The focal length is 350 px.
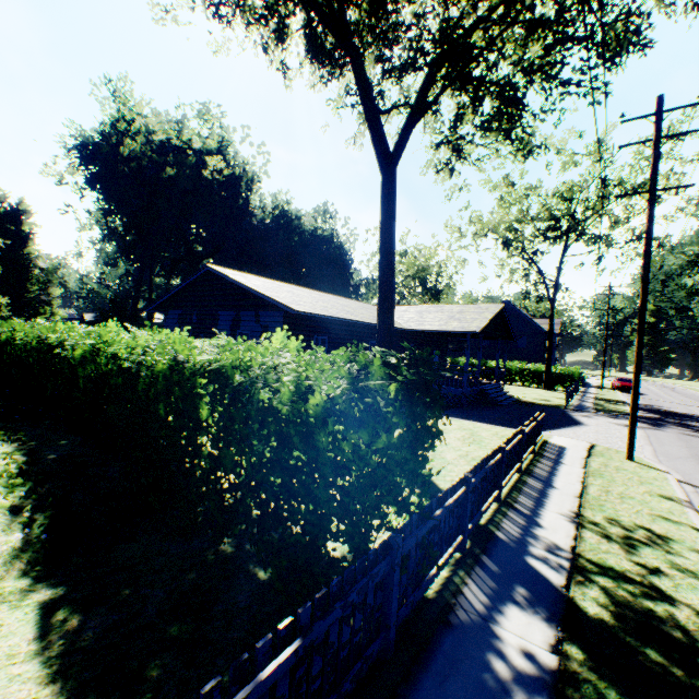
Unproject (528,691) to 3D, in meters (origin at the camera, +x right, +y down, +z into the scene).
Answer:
(1.71, 3.27, 3.34)

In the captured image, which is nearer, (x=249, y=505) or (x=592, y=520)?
(x=249, y=505)

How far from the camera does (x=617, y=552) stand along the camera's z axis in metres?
5.91

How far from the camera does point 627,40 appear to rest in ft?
37.8

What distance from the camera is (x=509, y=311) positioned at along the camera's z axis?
50875mm

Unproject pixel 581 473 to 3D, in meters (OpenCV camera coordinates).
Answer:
(6.57, 3.51, 9.89)

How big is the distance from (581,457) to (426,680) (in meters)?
10.7

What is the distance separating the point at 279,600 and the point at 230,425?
7.60ft

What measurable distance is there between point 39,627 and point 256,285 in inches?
555

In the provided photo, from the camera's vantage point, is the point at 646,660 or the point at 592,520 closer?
the point at 646,660

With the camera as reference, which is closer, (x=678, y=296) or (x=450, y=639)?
(x=450, y=639)

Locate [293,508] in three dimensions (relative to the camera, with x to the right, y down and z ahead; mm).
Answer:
(-666, 1881, 4137)

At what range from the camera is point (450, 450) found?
11578mm

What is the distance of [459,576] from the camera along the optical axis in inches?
196

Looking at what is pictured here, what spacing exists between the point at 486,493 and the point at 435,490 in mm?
1444

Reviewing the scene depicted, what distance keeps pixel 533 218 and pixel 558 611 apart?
3537 centimetres

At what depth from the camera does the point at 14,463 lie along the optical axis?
238 inches

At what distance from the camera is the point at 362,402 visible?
12.4 ft

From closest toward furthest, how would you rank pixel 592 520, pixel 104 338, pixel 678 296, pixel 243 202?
pixel 592 520
pixel 104 338
pixel 243 202
pixel 678 296

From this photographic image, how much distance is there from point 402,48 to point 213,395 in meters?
21.7

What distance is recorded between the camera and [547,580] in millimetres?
5031

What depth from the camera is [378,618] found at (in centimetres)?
359

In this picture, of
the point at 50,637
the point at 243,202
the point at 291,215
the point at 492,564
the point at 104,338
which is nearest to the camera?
the point at 50,637
